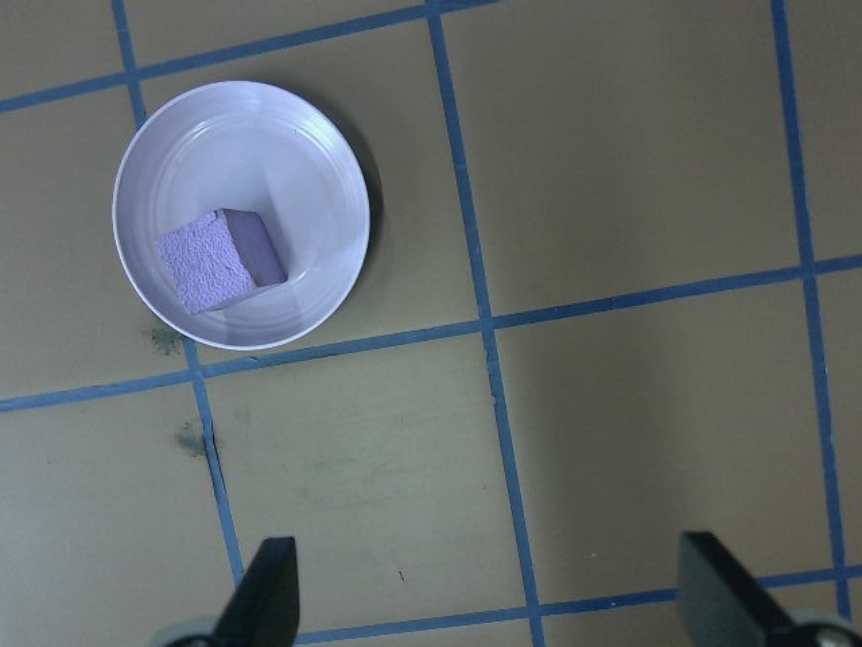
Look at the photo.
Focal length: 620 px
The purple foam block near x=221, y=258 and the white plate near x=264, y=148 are 11 centimetres apart.
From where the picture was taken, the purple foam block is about 42 centimetres away.
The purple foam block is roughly 7 centimetres across.
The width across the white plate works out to 20 centimetres.
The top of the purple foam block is 7 centimetres above the table.
